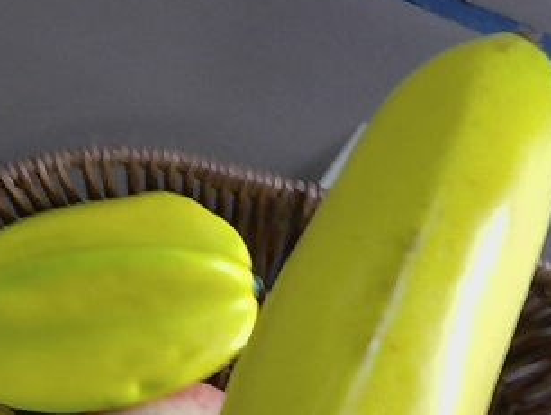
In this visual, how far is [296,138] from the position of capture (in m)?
0.330

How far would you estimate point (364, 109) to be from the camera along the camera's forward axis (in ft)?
1.092

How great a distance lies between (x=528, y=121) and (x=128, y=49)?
0.695 ft

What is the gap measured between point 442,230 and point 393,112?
0.031 metres

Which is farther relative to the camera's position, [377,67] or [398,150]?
[377,67]

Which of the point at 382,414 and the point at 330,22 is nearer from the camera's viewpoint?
the point at 382,414

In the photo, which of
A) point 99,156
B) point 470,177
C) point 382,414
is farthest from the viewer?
point 99,156

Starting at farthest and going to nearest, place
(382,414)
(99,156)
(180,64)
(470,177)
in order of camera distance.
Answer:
(180,64) > (99,156) > (470,177) > (382,414)

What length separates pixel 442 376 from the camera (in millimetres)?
123

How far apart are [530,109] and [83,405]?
15.7 cm

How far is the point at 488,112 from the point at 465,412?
5.3cm

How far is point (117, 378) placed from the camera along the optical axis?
9.64 inches

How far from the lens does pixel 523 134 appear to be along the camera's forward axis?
0.148 m

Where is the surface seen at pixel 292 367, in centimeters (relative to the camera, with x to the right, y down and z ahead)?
(0.3, 2.4, 12.4)

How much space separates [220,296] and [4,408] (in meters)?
0.079

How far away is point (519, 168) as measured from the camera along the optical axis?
0.143m

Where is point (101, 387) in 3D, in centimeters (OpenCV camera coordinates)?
(-5.2, 5.4, 24.4)

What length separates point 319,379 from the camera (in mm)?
121

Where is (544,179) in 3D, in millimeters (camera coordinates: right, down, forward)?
(46, -5, 147)

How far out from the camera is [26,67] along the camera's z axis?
325 millimetres

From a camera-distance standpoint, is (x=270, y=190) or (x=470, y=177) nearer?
(x=470, y=177)

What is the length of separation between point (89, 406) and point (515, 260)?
0.152 meters

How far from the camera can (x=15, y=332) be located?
24.6 centimetres
